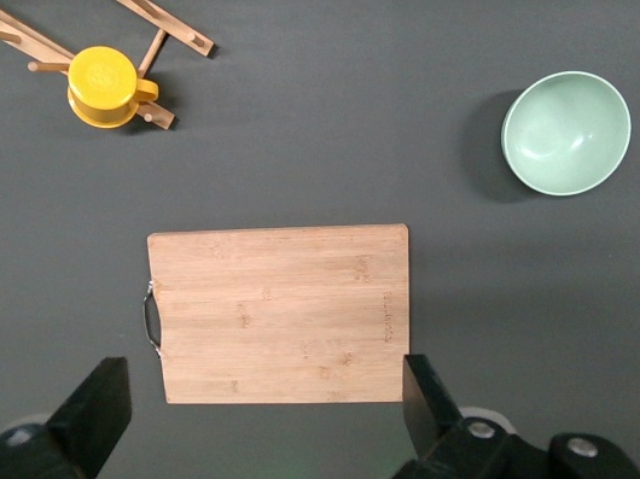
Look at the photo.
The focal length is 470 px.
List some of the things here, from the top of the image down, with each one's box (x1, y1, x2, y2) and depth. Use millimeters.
- yellow mug: [68, 46, 158, 128], 475 mm
- mint green bowl: [501, 71, 630, 195], 546 mm
- wooden cutting board: [149, 224, 409, 403], 604 mm

